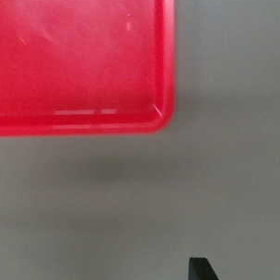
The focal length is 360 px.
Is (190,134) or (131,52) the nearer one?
(131,52)

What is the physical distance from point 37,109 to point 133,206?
0.684ft

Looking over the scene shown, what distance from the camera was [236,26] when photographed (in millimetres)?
466

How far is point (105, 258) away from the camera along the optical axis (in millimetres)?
591

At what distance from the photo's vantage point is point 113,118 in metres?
0.50

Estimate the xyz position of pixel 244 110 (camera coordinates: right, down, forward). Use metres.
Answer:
(0.143, -0.042, 0.505)

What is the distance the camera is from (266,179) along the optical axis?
541 mm

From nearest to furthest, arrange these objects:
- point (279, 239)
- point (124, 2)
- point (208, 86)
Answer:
1. point (124, 2)
2. point (208, 86)
3. point (279, 239)

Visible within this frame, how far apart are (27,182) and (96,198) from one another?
0.11 m

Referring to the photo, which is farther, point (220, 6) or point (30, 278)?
point (30, 278)

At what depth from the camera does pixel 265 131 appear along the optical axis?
1.694ft

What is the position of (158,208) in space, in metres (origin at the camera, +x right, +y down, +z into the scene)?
(0.028, 0.106, 0.559)

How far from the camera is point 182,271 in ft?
1.97

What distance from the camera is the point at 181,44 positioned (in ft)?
1.55

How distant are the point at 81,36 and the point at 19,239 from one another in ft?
1.13

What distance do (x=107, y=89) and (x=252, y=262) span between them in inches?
14.24

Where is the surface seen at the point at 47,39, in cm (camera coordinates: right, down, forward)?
(-12.4, -13.5, 46.6)

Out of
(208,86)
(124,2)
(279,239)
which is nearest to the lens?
(124,2)

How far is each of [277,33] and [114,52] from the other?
0.21 meters

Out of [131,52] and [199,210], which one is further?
[199,210]

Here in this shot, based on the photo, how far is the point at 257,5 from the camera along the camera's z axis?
0.46 m

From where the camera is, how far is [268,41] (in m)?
0.47

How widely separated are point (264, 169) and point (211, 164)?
77mm
